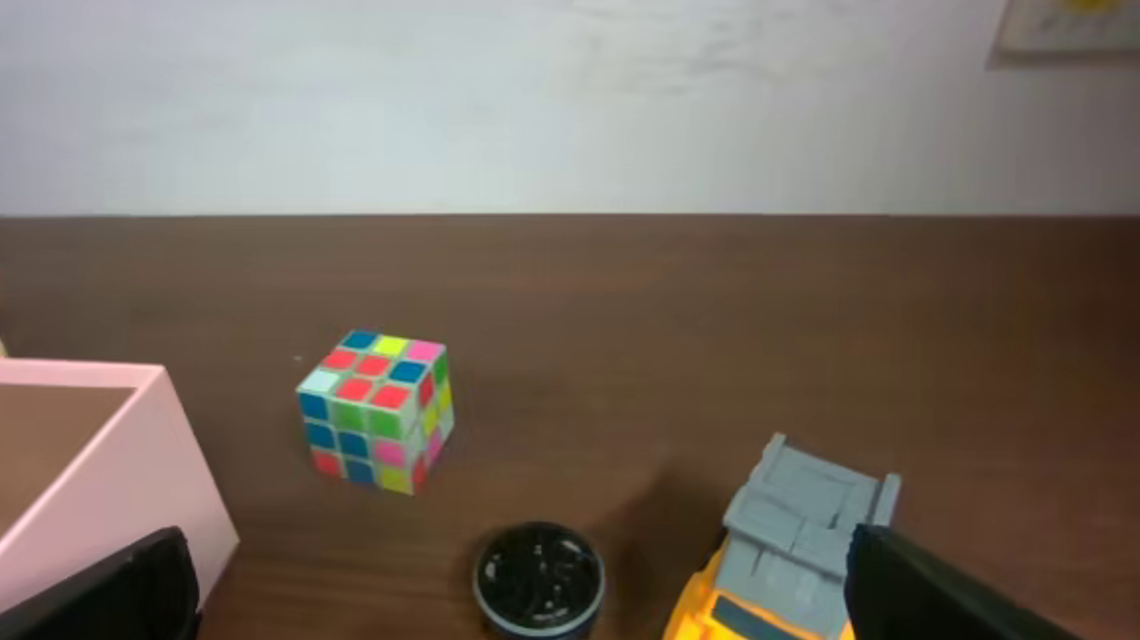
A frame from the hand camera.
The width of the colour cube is 3 inches.
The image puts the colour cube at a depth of 12 inches.
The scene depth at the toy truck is 8 inches.
